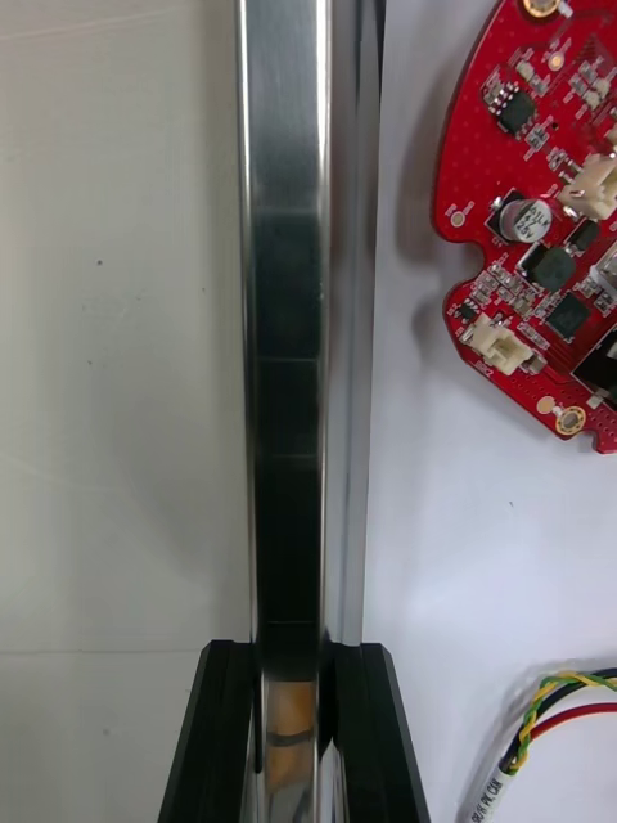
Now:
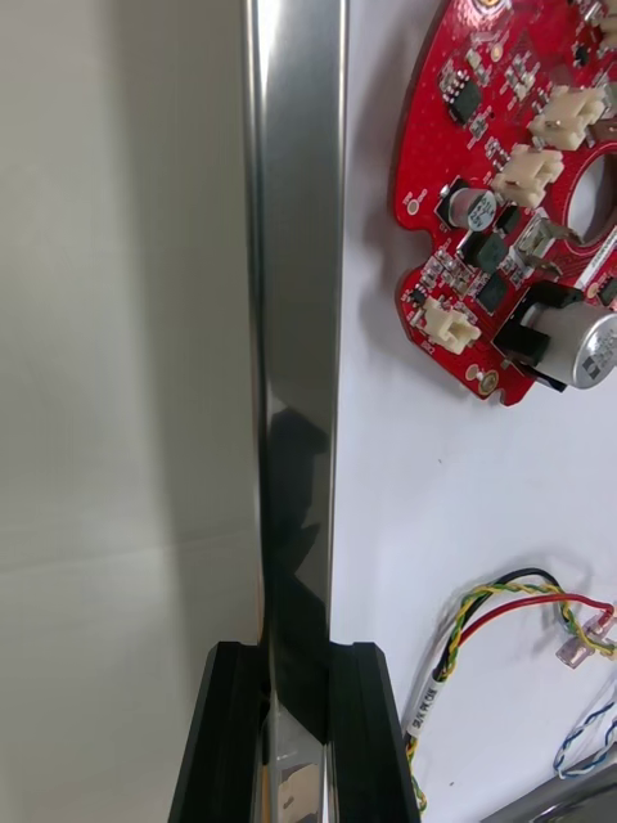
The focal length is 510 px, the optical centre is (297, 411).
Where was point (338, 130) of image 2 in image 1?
moved
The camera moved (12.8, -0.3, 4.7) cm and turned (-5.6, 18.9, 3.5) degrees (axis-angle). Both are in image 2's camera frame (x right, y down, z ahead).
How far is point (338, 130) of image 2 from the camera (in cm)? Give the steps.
In image 1: it moved, so can't triangulate
Depth by eye ≈ 6.5 cm
